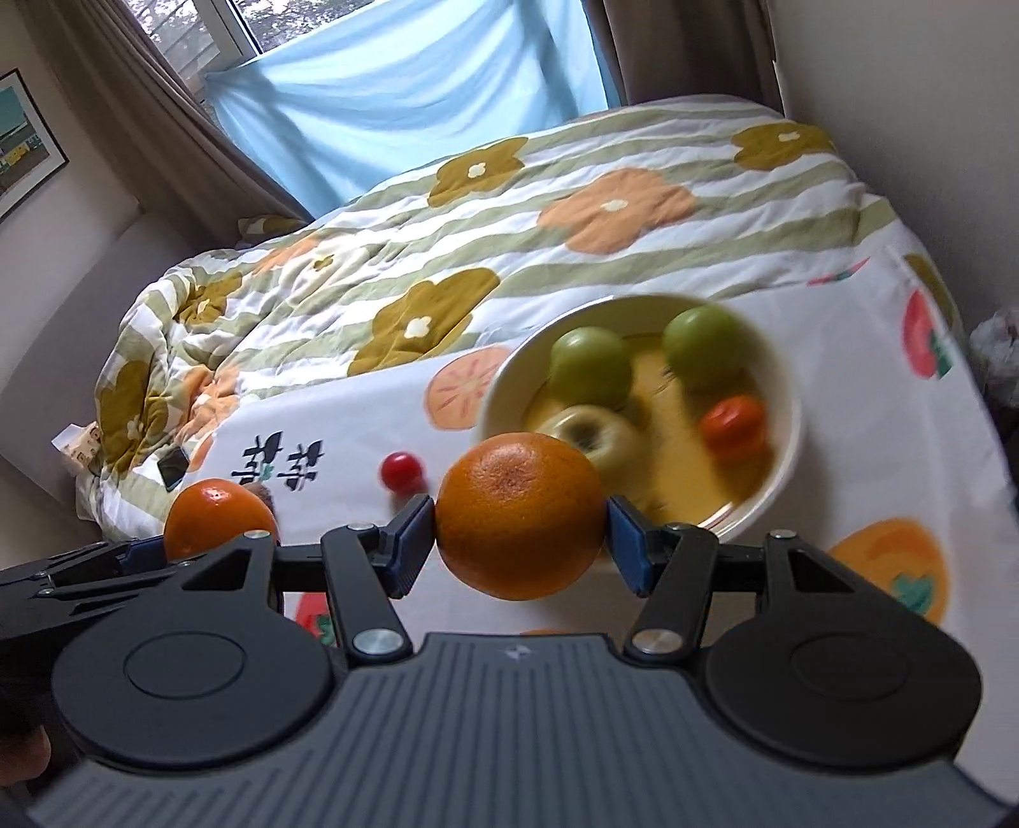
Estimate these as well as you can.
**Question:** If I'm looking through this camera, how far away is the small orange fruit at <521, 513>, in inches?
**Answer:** Somewhere near 4.6 in.

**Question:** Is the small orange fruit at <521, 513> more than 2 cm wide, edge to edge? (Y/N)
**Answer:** Y

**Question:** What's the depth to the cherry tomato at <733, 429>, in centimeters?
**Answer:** I'd say 23.7 cm.

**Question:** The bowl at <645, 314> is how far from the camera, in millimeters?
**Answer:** 332 mm from the camera.

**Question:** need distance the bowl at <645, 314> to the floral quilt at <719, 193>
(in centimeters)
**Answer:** It's about 57.5 cm.

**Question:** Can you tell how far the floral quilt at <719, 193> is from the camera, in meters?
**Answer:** Looks like 0.741 m.

